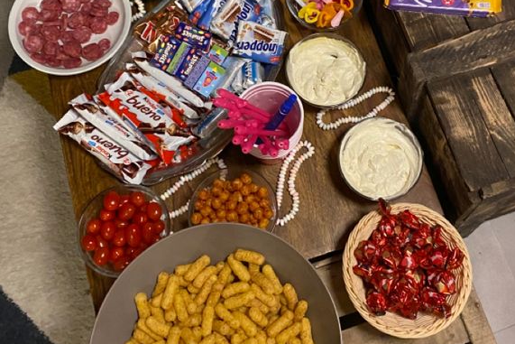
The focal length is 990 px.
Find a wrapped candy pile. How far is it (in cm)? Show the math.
Pixel: (407, 265)
Opposite edges: (379, 202), (442, 316)
Apparent size = √((442 − 379)² + (316 − 202)²) = 130 px
Actual size ≈ 17.1 cm
Depth = focal length × actual size / apparent size = 990 × 17.1 / 130 = 130.2 cm
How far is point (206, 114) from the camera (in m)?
1.407
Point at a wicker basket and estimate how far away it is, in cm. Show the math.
Pixel: (392, 319)
Opposite edges: (371, 212), (437, 331)
Apparent size = √((437 − 371)² + (331 − 212)²) = 136 px
Actual size ≈ 17.9 cm
Depth = focal length × actual size / apparent size = 990 × 17.9 / 136 = 130.3 cm
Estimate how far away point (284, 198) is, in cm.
140.0
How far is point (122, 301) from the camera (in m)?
1.235
